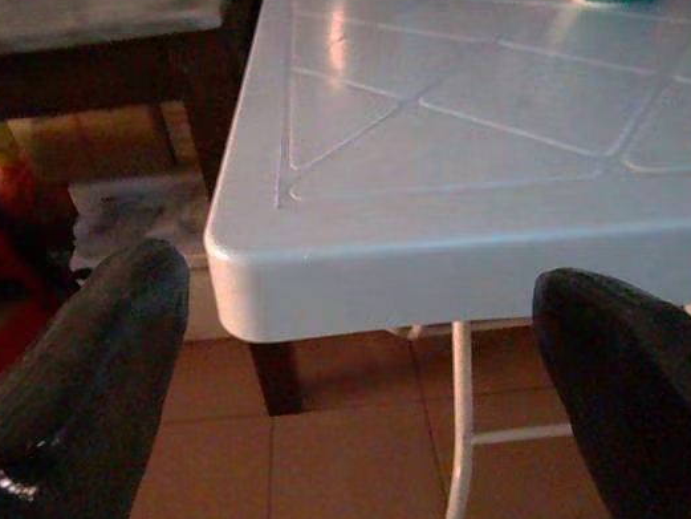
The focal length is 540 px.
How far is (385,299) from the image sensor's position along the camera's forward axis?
0.192 meters

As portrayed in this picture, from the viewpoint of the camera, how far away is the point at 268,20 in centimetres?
44.5

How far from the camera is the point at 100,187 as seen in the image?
1024 mm

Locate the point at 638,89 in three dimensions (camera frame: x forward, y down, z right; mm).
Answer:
(275, -87, 150)

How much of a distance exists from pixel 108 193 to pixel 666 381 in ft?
3.594

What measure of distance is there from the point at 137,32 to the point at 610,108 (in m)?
0.427

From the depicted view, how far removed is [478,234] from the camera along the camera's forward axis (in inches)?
7.38

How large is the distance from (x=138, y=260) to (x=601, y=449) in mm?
77

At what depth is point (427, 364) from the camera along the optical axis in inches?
38.69

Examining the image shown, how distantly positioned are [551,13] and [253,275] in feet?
1.069

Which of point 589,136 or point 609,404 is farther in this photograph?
point 589,136

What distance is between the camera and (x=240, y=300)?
0.634ft

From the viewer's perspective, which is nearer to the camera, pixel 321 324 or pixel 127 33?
pixel 321 324

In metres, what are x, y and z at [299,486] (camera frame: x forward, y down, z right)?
(0.840, 0.354, -0.073)

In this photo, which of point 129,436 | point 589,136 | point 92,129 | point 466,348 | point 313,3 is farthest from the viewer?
point 92,129

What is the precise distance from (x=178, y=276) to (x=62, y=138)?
1054mm

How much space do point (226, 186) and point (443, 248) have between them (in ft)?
0.319

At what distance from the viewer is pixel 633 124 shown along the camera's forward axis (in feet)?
0.808

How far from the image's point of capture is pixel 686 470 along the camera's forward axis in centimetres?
6.5

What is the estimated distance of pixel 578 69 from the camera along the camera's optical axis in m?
0.300

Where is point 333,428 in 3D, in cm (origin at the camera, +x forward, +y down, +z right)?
(90.6, 28.4, -2.0)

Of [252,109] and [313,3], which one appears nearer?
[252,109]

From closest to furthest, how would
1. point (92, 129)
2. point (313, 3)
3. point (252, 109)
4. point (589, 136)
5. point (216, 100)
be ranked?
point (589, 136)
point (252, 109)
point (313, 3)
point (216, 100)
point (92, 129)
